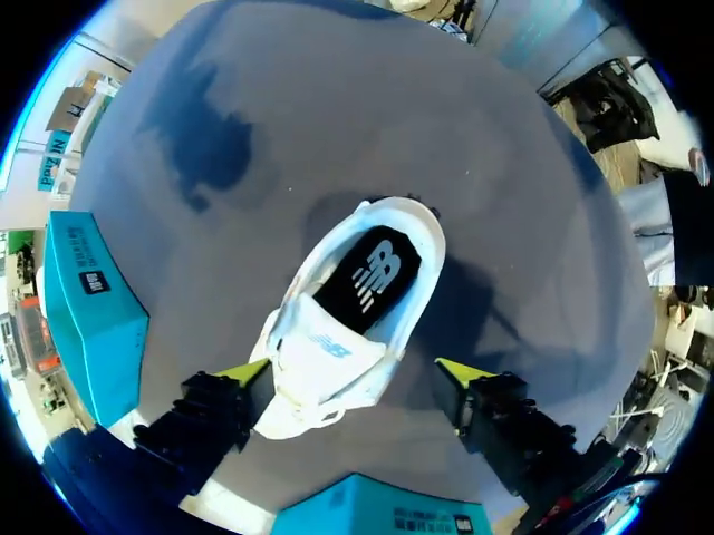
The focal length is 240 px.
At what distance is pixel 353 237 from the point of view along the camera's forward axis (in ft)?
0.547

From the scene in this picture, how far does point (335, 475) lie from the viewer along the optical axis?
0.272 meters

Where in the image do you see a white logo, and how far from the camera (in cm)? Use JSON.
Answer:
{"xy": [373, 272], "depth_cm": 19.7}

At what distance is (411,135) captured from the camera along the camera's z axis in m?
0.223

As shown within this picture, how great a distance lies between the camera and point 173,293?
0.259 metres

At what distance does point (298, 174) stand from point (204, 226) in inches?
5.35

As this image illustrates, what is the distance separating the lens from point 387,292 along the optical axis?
0.193m

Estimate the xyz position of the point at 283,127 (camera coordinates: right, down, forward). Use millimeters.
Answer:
(-84, -171, 230)

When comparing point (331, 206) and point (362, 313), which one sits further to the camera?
point (331, 206)

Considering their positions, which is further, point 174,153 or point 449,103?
point 174,153

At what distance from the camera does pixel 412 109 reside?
0.721ft

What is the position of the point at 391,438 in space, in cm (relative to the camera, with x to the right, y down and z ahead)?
(4.8, 22.3, 25.8)

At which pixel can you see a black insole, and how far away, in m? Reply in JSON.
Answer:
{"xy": [335, 302], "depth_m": 0.203}

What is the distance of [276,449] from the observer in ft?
0.895

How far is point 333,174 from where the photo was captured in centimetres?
23.3

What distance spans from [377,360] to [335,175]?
7.30 inches

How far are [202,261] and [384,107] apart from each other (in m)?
0.287

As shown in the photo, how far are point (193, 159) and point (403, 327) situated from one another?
33.0 centimetres

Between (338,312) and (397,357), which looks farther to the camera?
(338,312)
